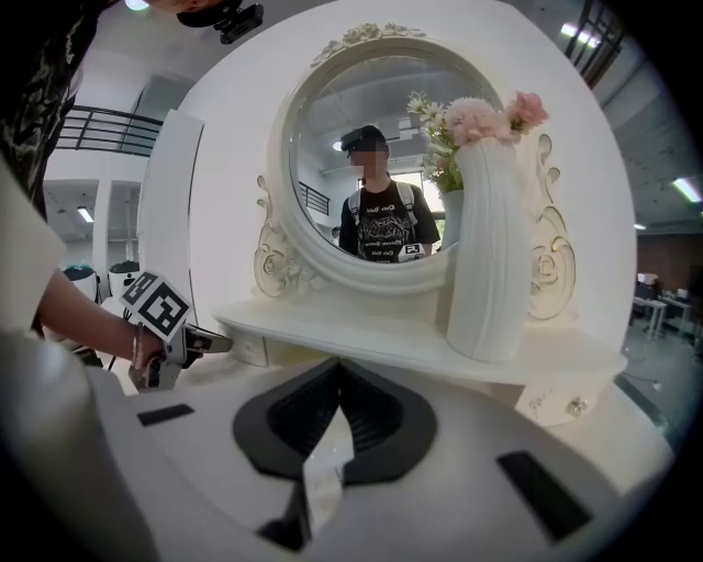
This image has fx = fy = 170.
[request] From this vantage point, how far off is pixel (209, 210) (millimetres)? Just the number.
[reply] 537
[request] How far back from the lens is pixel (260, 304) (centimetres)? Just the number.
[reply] 37.3
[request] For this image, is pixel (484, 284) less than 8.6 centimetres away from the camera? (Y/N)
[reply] N.
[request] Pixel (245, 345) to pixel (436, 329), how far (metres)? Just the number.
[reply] 0.332
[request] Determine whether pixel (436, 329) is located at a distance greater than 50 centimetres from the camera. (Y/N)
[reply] N.
